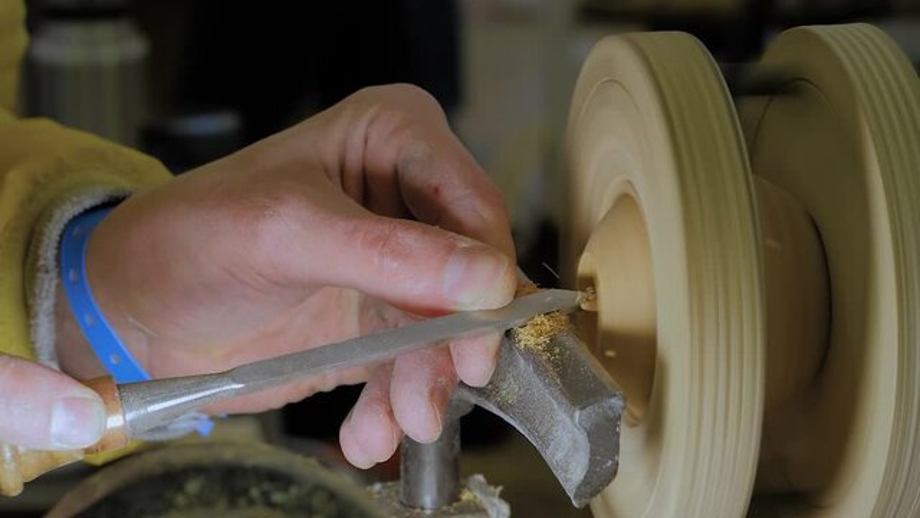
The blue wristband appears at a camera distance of 55 centimetres.
